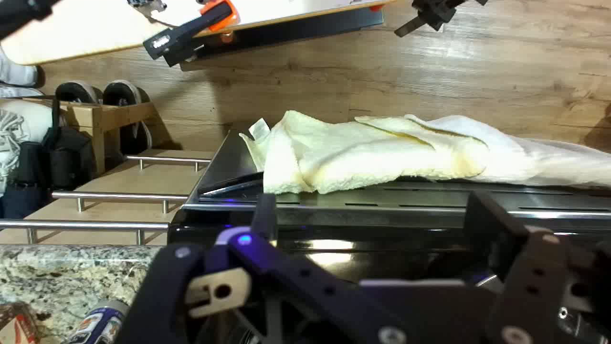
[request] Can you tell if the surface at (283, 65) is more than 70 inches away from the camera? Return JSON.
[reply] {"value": false}
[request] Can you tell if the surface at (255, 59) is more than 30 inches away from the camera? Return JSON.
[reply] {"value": true}
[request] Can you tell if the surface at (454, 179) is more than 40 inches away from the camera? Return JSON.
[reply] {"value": false}
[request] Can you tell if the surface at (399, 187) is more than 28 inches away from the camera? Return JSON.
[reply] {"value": false}
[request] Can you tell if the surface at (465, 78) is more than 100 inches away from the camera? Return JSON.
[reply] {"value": false}
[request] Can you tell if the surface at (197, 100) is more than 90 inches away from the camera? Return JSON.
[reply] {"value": false}
